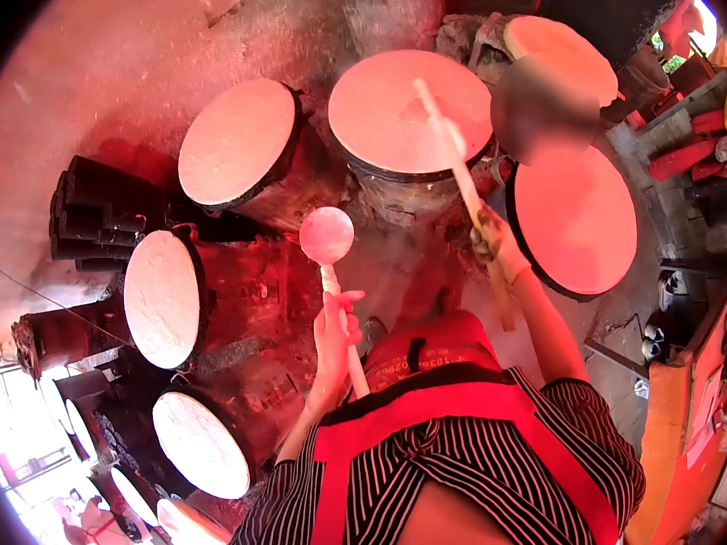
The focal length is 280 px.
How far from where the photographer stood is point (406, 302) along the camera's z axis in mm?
1386

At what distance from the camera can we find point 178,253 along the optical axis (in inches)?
23.88

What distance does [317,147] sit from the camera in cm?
76.2

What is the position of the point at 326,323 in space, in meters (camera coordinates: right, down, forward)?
(-0.052, 0.071, 0.388)

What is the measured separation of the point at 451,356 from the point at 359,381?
0.539ft

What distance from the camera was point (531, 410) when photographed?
0.21 metres

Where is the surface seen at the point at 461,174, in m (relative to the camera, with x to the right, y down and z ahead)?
(0.193, -0.197, 0.509)

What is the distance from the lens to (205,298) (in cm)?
61.2

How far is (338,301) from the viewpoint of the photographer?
414mm

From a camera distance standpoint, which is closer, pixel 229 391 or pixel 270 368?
pixel 229 391

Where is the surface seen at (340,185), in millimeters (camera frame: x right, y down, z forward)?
(-90, -327, 1020)

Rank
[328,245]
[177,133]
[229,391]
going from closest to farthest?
1. [328,245]
2. [229,391]
3. [177,133]

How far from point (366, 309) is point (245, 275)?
75.2cm

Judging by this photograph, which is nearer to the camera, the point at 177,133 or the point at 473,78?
the point at 473,78

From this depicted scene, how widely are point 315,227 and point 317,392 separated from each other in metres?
0.27

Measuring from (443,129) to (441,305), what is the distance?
0.91 m

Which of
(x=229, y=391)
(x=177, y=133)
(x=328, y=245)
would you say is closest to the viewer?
(x=328, y=245)

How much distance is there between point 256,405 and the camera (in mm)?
770

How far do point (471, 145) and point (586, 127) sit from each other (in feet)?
1.92

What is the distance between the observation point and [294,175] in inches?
27.05

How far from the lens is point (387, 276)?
140.7cm

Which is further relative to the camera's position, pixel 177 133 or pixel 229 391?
pixel 177 133

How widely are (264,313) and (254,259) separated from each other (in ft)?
0.65
